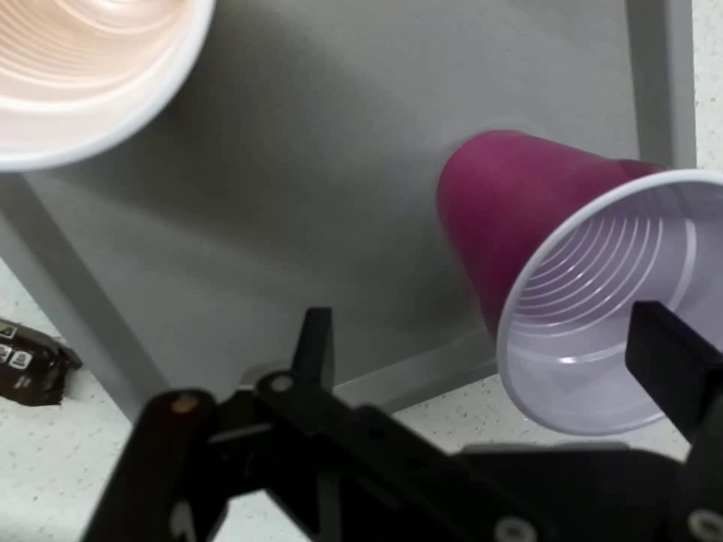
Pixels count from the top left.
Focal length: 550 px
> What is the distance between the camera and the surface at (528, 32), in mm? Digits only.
234
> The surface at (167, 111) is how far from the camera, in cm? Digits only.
22.8
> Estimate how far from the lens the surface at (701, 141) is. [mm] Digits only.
275
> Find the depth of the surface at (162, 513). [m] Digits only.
0.081
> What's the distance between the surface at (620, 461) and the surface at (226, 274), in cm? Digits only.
20.9
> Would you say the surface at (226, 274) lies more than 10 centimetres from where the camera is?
Yep
